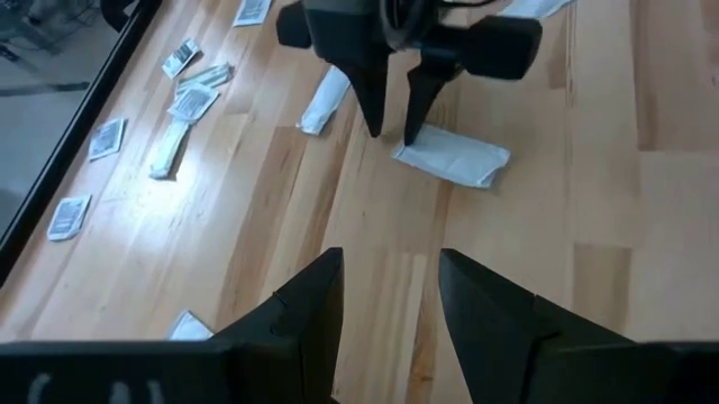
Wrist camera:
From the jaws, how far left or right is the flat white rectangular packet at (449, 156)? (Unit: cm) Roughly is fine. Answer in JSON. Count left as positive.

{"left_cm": -6}

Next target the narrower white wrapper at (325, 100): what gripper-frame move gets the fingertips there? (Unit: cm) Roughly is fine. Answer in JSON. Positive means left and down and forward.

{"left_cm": 5, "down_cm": -3, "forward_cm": 29}

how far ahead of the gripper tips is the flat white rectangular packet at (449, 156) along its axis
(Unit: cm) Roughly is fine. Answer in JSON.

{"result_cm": 19}

